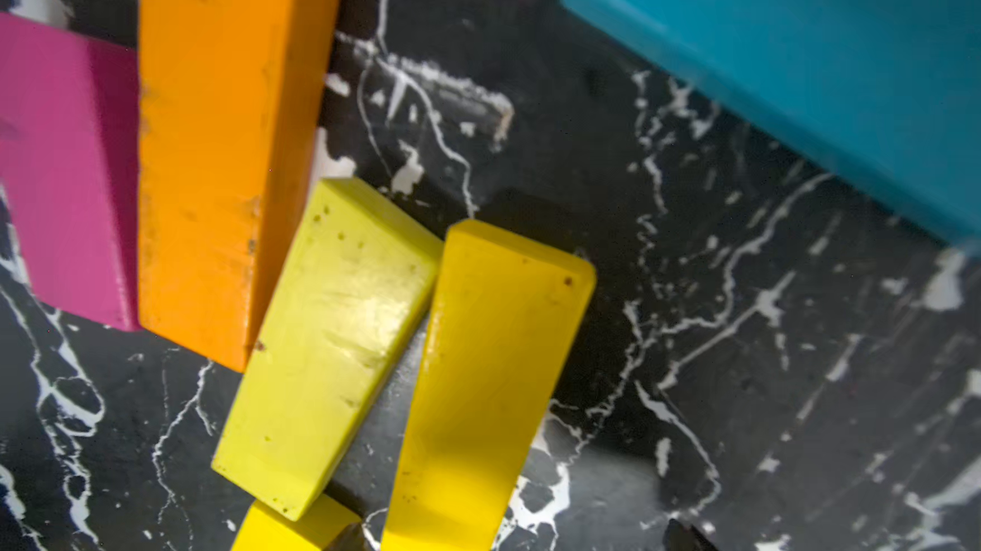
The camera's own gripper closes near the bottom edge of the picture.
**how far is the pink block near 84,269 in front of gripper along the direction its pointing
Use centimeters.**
2 centimeters.

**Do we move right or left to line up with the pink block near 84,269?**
Left.

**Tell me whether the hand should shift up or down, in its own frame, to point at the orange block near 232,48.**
Up.

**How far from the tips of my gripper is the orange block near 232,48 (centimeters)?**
11 centimeters.

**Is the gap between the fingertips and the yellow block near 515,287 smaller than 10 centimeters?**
Yes.

